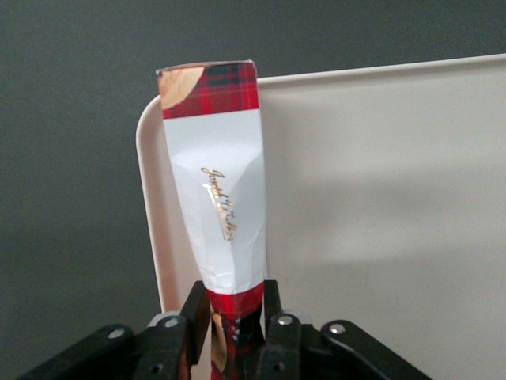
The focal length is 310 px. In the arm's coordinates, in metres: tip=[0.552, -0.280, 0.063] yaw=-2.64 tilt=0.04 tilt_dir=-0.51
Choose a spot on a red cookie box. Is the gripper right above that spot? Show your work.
Red cookie box: pixel (218, 198)
Spot straight below the gripper: (232, 292)
Error right in the image ≈ -0.001 m
Error up in the image ≈ 0.056 m
Image right, in the arm's axes = (cos(yaw), sin(yaw)) = (cos(-2.64), sin(-2.64)) = (-0.877, -0.481)
Image up, in the arm's axes = (-sin(yaw), cos(yaw)) = (0.481, -0.877)
Move = error right * image right + error up * image up = -0.001 * (-0.877, -0.481) + 0.056 * (0.481, -0.877) = (0.028, -0.049) m
Target = tip + move = (0.552, -0.280) + (0.028, -0.049) = (0.580, -0.329) m
Length of the move = sqrt(0.028^2 + (-0.049)^2) = 0.056 m
Lined up (within 0.02 m)? 0.056 >= 0.02, so no
